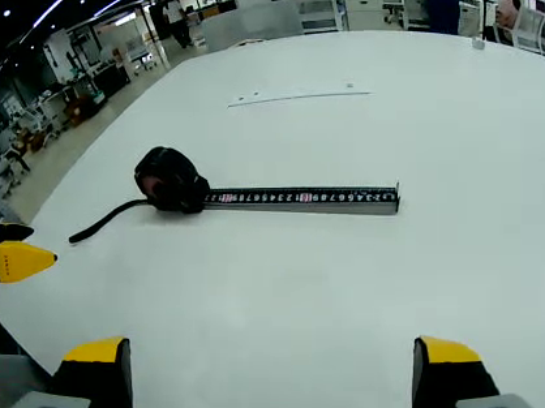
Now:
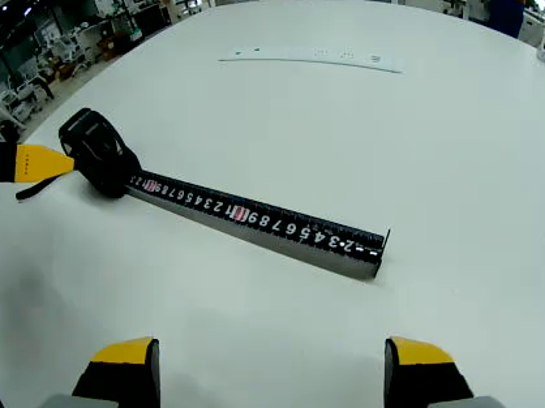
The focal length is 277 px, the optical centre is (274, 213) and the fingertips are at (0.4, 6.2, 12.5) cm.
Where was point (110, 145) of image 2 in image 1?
[186, 174]
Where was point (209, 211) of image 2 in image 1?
[283, 202]
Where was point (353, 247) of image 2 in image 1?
[380, 197]
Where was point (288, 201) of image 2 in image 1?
[334, 183]
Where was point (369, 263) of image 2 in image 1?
[392, 203]
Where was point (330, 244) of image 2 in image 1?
[367, 199]
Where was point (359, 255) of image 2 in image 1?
[385, 200]
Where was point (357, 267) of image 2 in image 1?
[385, 208]
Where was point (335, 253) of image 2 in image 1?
[370, 203]
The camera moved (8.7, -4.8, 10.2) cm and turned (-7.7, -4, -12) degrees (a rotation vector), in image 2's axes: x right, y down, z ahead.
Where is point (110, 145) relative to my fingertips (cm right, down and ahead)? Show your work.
In image 1: (186, 174)
Lens distortion: too large to triangulate
Depth ≈ 21.7 cm
Right of the camera ≈ -15.2 cm
Down from the camera ≈ -6.2 cm
From the fingertips = (right, down, depth) − fingertips = (-15.2, -6.2, 21.7) − (0.4, 6.2, 12.5) = (-15.6, -12.4, 9.2) cm
Is that point where the fingertips would close? no
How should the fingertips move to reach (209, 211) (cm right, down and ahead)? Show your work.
In image 1: (283, 202)
Lens distortion: small
Without the rotation = (283, 202) rotated by (7.7, 4, 12) degrees = (309, 169)
Parallax in x = 309 − 209 = 100 px
Pixels from centre = 309 − 274 = 35 px
Depth = (focal length × move right − pixels from centre × move ahead) ÷ parallax = (277 × 8.7 − 35 × 10.2) ÷ 100 = (2409.9 − 357) ÷ 100 = 2052.9 ÷ 100 = 20.5 cm
Right of the camera ≈ -5.0 cm
Down from the camera ≈ -0.1 cm
From the fingertips = (right, down, depth) − fingertips = (-5.0, -0.1, 20.5) − (0.4, 6.2, 12.5) = (-5.4, -6.3, 8.0) cm
Is that point where the fingertips would close? no
